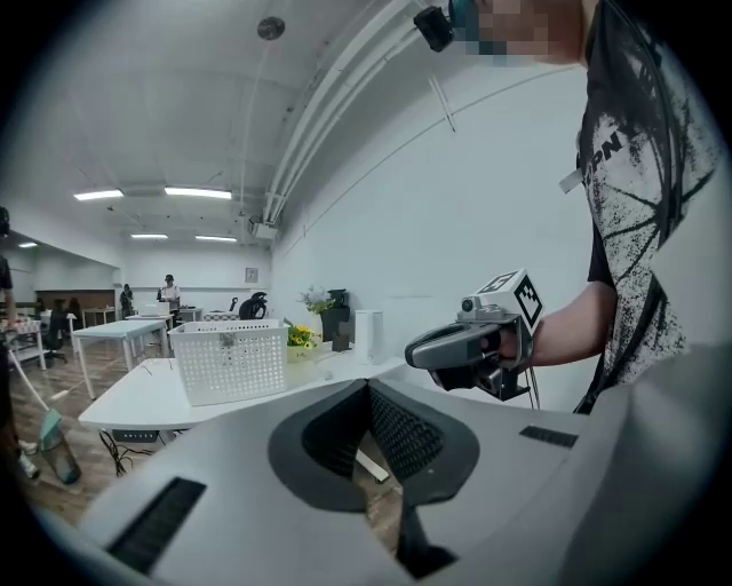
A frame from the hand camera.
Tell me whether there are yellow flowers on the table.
Yes, there are yellow flowers on the table.
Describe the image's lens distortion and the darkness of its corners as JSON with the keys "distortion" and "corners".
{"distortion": "strong fisheye curvature", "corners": "black"}
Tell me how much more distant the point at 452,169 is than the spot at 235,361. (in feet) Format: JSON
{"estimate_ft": 1.2}
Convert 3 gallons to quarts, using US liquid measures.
Three US gallons equal 12 quarts.
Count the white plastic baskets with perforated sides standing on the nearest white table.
One basket
